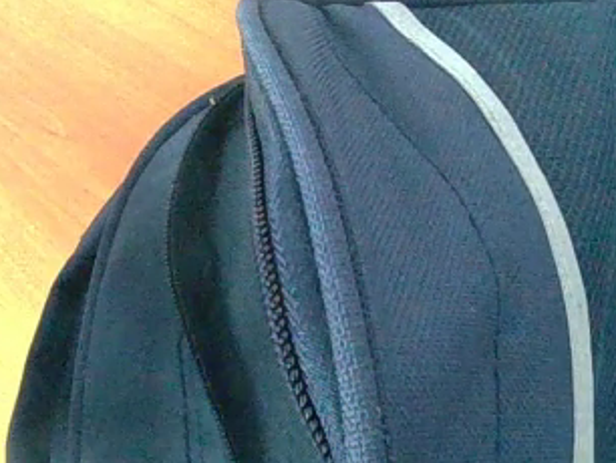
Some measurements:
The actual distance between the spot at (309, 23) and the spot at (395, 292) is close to 5.5 centimeters.
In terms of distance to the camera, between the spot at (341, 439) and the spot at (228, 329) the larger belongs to the spot at (228, 329).
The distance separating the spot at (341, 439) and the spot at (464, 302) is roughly 3.5 centimeters.
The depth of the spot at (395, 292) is 10.7 centimeters.
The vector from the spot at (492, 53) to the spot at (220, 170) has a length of 9.8 centimeters.
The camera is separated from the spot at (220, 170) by 24.6 centimeters.
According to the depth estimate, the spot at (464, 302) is 12.0 centimeters from the camera.
